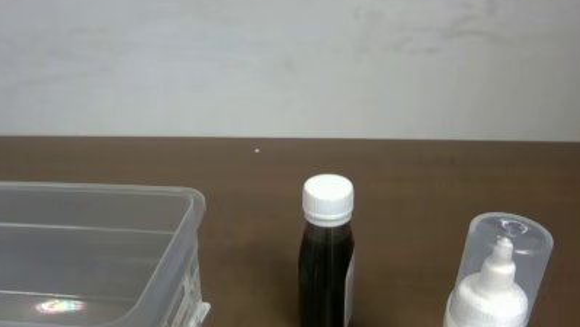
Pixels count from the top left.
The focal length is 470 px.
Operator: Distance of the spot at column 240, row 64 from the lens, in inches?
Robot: 23.9 in
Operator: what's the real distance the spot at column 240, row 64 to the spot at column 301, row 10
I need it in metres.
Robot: 0.100 m
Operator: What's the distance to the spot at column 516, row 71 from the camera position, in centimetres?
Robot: 57.8 cm
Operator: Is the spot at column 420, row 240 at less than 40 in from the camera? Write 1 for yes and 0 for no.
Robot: 1
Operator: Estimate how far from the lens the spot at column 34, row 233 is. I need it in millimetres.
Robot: 335 mm
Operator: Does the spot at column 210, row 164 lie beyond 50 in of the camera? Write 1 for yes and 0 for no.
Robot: 0
